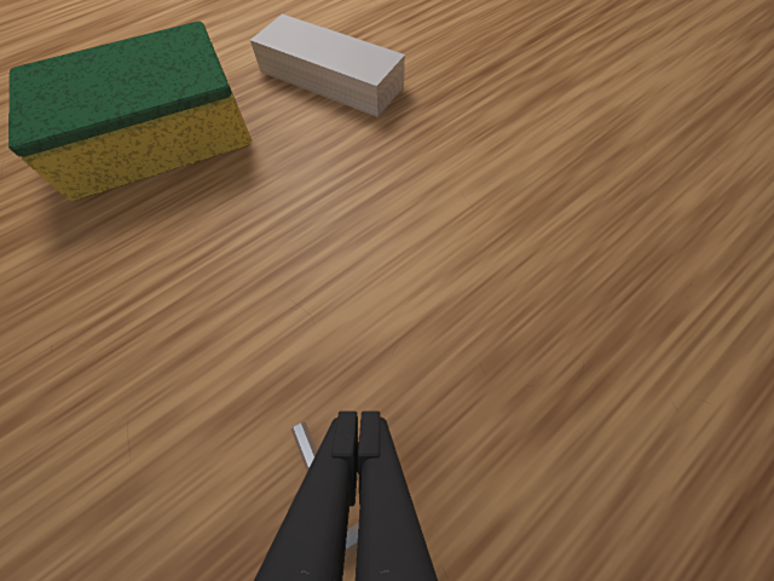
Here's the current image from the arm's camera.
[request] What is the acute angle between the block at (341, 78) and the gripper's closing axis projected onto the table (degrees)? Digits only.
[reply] 30
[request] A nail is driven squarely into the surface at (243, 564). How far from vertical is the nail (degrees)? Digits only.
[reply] 0
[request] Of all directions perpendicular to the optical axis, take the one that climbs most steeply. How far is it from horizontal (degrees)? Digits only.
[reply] 27
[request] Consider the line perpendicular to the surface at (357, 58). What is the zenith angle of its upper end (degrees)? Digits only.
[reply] 0
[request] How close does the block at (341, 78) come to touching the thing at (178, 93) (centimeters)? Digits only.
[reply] 2
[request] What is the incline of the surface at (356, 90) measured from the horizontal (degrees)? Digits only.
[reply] 90
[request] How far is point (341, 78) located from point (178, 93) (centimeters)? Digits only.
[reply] 9
